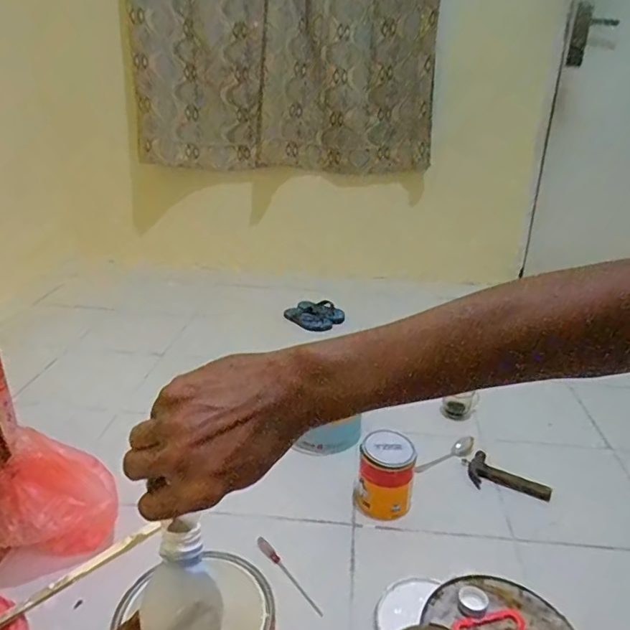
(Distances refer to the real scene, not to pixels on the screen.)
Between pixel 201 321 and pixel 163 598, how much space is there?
4.244ft

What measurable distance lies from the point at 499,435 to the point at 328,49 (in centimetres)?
147.2

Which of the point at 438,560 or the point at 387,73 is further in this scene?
the point at 387,73

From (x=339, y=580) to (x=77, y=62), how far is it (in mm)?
2009

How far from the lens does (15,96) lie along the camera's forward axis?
194.0 centimetres

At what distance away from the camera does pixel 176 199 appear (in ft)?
7.104

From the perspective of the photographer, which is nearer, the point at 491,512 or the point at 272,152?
the point at 491,512

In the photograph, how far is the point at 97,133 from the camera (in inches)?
79.91

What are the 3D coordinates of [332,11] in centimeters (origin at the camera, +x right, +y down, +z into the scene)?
(6.2, -106.4, 180.9)

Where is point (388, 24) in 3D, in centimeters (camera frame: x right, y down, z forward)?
(26.2, -103.5, 183.4)

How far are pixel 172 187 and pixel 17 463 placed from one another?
1.497 meters

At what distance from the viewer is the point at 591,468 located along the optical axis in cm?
117.1

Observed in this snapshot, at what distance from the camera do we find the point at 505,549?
94.8cm

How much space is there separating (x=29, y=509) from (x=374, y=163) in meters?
1.730

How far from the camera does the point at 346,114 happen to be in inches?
79.51

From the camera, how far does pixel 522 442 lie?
4.044ft

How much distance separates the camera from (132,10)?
71.58 inches

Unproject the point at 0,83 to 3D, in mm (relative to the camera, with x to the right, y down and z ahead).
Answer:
(-1168, -859, 1914)

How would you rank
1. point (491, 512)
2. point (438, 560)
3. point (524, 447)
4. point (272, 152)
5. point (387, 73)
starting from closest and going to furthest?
point (438, 560)
point (491, 512)
point (524, 447)
point (387, 73)
point (272, 152)

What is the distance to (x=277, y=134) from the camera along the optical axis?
81.41 inches

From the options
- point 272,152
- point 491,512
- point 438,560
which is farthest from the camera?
point 272,152

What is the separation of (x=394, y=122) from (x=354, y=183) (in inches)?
10.63

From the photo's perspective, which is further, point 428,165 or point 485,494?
point 428,165
